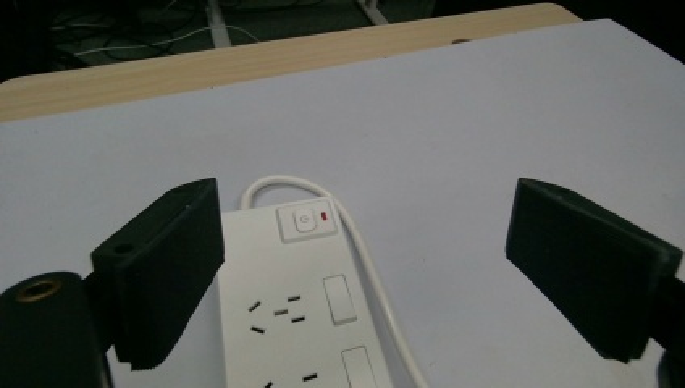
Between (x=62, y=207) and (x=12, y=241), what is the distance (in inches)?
1.38

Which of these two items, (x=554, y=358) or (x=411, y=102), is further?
(x=411, y=102)

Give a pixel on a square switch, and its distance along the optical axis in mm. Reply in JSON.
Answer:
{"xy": [304, 220], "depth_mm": 239}

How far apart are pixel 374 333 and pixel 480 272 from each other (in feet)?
0.336

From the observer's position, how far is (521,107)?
372 millimetres

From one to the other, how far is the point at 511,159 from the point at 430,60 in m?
0.157

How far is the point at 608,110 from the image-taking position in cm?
38.4

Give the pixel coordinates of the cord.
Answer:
(364, 249)

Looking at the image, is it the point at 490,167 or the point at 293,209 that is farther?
the point at 490,167

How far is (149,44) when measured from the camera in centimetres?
140.5

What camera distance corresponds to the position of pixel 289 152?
30.7 centimetres

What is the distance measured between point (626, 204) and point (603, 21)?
0.351 m

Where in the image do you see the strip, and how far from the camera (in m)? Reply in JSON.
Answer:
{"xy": [298, 316], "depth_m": 0.204}

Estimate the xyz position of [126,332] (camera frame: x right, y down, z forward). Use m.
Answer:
(-0.041, 0.026, 0.067)

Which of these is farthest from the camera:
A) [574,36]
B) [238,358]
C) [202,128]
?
[574,36]

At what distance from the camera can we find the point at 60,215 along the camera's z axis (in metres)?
0.254

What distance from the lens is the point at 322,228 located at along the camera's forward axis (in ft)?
0.781

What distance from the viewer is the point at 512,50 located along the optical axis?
43.5 cm

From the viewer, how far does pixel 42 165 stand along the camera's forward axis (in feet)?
0.911

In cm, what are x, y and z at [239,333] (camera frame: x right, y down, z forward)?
(-5.8, 7.8, 19.6)
